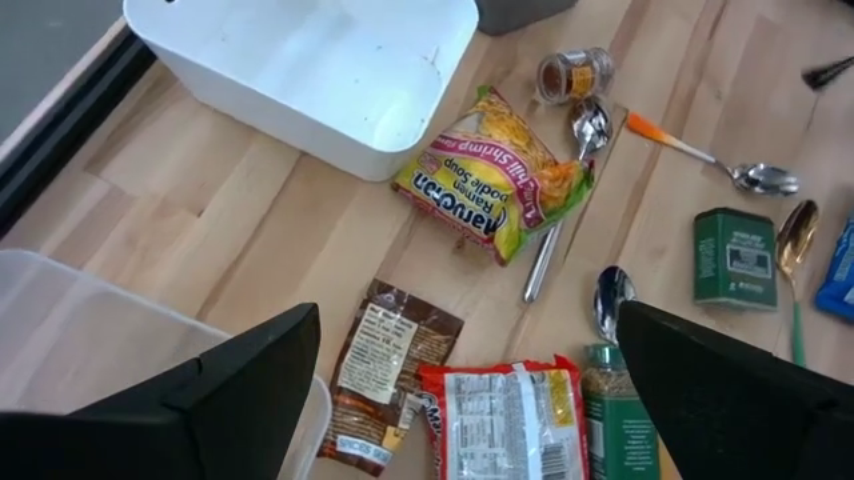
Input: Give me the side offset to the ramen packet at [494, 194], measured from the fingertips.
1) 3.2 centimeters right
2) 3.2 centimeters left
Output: 1
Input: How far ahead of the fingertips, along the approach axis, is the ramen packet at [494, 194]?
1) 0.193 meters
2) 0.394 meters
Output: 1
